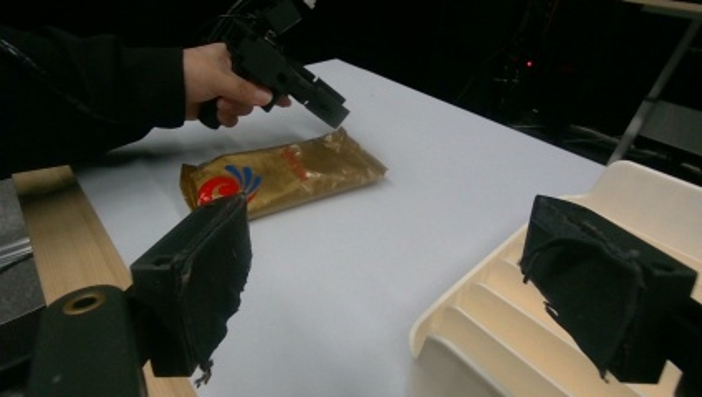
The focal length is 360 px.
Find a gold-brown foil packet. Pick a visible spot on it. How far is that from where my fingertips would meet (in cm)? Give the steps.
Where the fingertips would meet: pixel (378, 219), depth ≈ 11.2 cm
Gold-brown foil packet: pixel (290, 174), depth ≈ 35.0 cm
Forward = object depth - fingertip depth = 35.0 - 11.2 = 23.8 cm
Right of the fingertips ≈ -6.7 cm
Down from the fingertips ≈ -2.9 cm
Total distance = √(forward² + right² + down²) = √(23.8² + (-6.7)² + (-2.9)²) = 24.9 cm
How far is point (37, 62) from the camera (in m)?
0.282
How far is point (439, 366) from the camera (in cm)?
15.9
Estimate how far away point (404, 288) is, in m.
0.279
